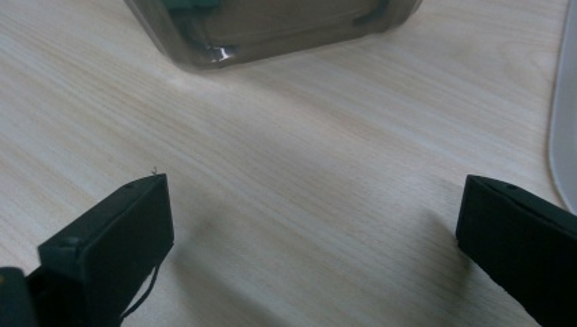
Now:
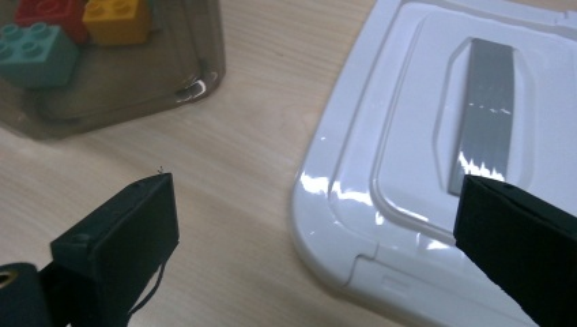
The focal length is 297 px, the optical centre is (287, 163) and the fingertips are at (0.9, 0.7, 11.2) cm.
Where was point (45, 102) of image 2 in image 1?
[194, 26]
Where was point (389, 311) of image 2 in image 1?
out of view
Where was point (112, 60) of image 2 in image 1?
out of view
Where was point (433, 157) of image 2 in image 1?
out of view
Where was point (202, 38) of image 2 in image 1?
out of view
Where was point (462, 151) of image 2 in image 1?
out of view
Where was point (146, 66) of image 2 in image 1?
out of view
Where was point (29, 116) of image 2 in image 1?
[174, 42]
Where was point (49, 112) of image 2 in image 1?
[200, 37]
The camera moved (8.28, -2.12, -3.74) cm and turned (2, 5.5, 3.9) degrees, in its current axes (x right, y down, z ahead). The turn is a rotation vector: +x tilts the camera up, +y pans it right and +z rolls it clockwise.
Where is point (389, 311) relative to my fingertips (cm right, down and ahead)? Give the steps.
Same point in image 1: out of view, so can't triangulate
Depth by eye ≈ 12.6 cm
Right of the camera = (x - centre x) · depth / focal length = (389 - 287) · 12.6 / 297 = 4.3 cm
Down from the camera = (y - centre y) · depth / focal length = (311 - 163) · 12.6 / 297 = 6.3 cm
Offset = (right, down, depth) - fingertips = (4.3, 6.3, 12.6) - (0.9, 0.7, 11.2) = (3.4, 5.6, 1.4) cm
Between the fingers? no
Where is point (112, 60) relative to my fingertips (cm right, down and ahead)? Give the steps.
Same point in image 1: out of view, so can't triangulate
Depth by eye ≈ 18.8 cm
Right of the camera = (x - centre x) · depth / focal length = (112 - 287) · 18.8 / 297 = -11.1 cm
Down from the camera = (y - centre y) · depth / focal length = (60 - 163) · 18.8 / 297 = -6.5 cm
Offset = (right, down, depth) - fingertips = (-11.1, -6.5, 18.8) - (0.9, 0.7, 11.2) = (-12.0, -7.2, 7.6) cm
Between the fingers? no
